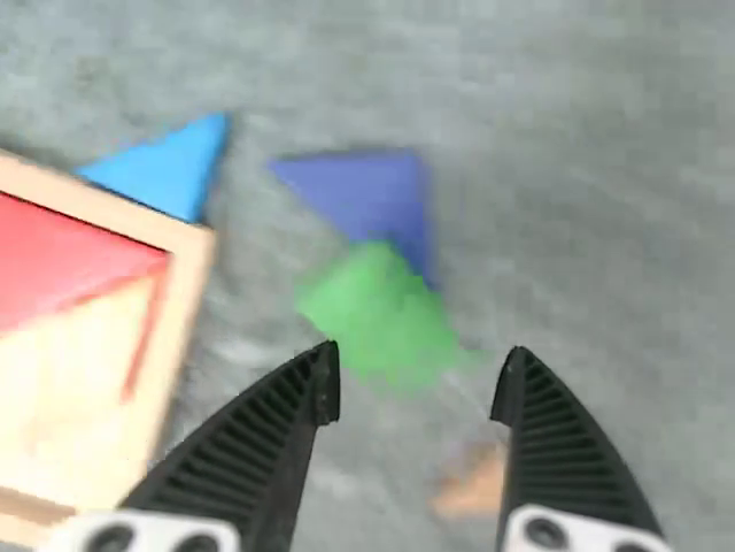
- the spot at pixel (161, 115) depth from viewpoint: 16.3 cm
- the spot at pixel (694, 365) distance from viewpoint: 18.7 cm
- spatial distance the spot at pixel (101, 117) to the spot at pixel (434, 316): 12.2 cm
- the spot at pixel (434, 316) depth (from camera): 16.6 cm
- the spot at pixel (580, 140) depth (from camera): 17.4 cm
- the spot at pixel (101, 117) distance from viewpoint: 16.2 cm
